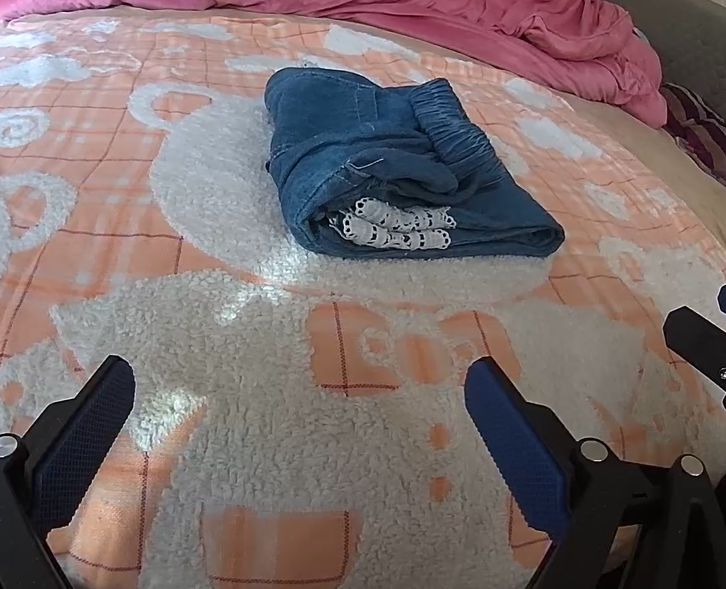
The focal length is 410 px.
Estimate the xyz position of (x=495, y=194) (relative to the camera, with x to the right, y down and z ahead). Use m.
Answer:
(0.093, -0.066, 0.268)

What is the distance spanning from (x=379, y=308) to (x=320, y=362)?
0.144ft

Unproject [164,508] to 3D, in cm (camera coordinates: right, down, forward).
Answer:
(-6.8, 8.2, 12.3)

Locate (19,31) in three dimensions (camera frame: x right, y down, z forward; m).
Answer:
(-0.557, -0.432, 0.391)

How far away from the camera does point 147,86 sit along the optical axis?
0.308m

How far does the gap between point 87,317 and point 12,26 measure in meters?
0.727

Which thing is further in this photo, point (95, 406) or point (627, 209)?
point (627, 209)

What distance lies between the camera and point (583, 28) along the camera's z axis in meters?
0.716

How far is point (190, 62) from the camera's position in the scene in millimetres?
379

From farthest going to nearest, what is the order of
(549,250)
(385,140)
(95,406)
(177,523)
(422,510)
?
(549,250) > (385,140) > (422,510) > (177,523) > (95,406)

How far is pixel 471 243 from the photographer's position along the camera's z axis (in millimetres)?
245

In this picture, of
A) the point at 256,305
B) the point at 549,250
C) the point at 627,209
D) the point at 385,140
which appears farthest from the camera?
the point at 627,209

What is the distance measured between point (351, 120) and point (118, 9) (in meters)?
0.703

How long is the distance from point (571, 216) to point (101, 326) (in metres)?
0.352

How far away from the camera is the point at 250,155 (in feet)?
0.895

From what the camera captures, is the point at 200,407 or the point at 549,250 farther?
the point at 549,250

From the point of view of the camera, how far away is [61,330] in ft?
0.471

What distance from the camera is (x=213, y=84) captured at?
0.346m

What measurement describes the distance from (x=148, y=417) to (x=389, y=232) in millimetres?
149

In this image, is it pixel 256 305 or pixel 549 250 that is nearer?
pixel 256 305

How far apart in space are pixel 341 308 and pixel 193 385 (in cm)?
7.7

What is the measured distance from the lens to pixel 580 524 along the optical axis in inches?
2.18

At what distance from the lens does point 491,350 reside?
199 mm
